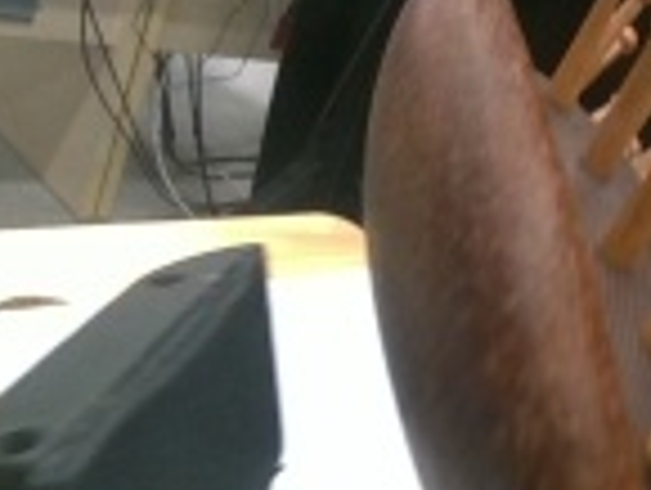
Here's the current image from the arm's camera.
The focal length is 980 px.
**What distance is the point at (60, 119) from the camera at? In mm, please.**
From the lens, the point at (60, 119) is about 1830 millimeters away.

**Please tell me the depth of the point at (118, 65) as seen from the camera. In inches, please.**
The range from the camera to the point at (118, 65) is 67 inches.

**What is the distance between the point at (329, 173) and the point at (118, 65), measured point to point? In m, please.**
The distance separating the point at (329, 173) and the point at (118, 65) is roughly 0.40 meters.

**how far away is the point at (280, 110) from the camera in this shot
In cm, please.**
Looking through the camera, the point at (280, 110) is about 153 centimeters away.

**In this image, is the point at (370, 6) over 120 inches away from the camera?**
no

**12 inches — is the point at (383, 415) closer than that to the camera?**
no

